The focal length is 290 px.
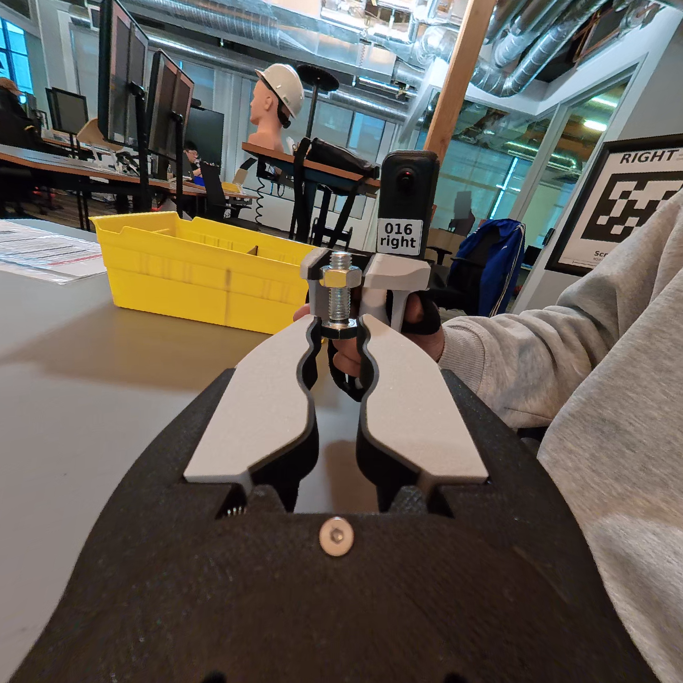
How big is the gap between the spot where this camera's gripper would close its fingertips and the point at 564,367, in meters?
0.28

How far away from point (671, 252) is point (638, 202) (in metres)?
0.64

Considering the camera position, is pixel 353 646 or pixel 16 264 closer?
pixel 353 646

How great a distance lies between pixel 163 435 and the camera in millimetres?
73

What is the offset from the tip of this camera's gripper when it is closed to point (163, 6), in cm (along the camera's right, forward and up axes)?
(-239.1, 370.6, 449.6)

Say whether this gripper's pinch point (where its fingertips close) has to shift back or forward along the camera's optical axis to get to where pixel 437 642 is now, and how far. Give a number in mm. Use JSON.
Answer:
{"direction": "back", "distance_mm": 105}

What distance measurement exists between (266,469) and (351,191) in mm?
1661

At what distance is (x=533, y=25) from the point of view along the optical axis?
2158mm

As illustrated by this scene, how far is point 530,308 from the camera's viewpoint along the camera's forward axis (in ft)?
8.84

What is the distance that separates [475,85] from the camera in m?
3.16

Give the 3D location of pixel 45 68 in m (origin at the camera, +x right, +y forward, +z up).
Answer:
(-5.065, 4.907, 4.681)

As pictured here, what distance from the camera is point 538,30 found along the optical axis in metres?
2.38

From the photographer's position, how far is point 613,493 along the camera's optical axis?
0.20 m

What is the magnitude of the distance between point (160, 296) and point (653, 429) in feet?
1.56

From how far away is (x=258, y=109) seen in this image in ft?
4.77

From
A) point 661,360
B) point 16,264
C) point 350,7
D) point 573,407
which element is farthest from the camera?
point 350,7

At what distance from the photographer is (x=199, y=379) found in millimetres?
273

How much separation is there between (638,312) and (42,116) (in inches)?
226.92

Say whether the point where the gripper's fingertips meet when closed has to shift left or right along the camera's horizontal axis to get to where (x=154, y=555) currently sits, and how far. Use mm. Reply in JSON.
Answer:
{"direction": "left", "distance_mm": 32}

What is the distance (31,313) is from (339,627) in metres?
0.42

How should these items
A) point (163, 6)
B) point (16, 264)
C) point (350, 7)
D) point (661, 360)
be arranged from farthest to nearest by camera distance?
point (163, 6), point (350, 7), point (16, 264), point (661, 360)

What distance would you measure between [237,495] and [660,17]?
12.463 ft

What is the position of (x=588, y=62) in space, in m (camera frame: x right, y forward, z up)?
(2.330, 2.699, 2.629)

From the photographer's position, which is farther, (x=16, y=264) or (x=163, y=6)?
(x=163, y=6)

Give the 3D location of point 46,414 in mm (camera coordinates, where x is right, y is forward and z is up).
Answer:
(-207, 201, -51)

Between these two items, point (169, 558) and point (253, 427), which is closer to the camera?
point (169, 558)

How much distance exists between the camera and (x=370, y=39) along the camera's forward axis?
348.4 cm
